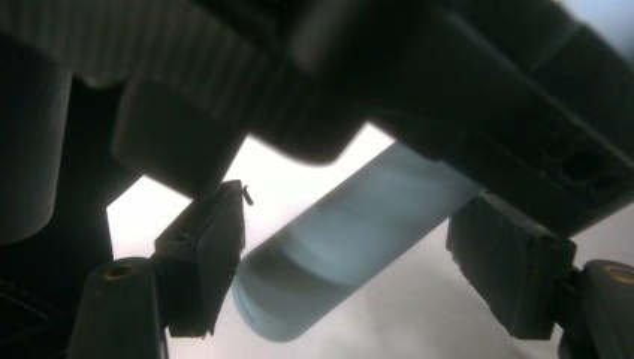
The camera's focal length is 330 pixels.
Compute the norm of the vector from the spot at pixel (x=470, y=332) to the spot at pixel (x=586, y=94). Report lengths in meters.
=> 0.092 m
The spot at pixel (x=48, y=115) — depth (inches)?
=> 2.5 in
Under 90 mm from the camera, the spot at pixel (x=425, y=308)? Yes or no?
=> No
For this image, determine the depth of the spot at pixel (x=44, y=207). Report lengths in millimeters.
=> 74 mm
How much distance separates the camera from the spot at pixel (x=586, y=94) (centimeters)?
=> 3.4 cm
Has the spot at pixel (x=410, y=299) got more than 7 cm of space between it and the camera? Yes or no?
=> Yes
